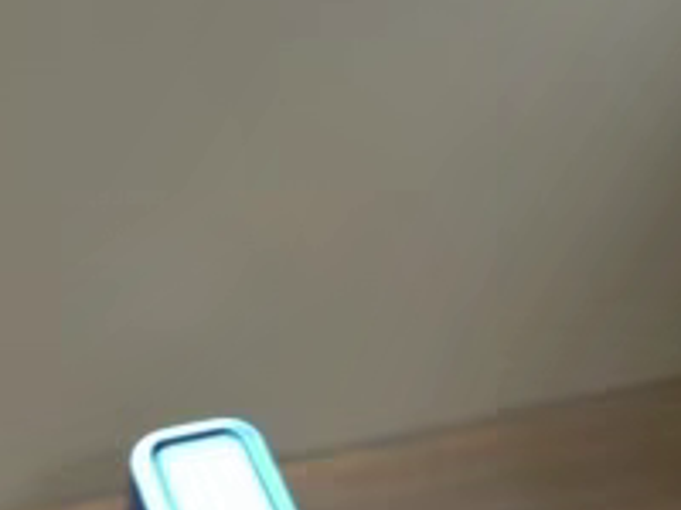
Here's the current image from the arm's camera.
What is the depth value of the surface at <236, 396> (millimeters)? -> 806 millimeters
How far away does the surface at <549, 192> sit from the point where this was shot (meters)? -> 0.857 meters
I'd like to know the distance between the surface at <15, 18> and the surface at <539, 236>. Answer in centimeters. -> 45.6 centimeters
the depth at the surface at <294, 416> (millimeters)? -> 845 millimeters
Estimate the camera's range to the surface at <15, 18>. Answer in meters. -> 0.588 meters
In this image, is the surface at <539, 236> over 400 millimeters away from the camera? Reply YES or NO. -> YES
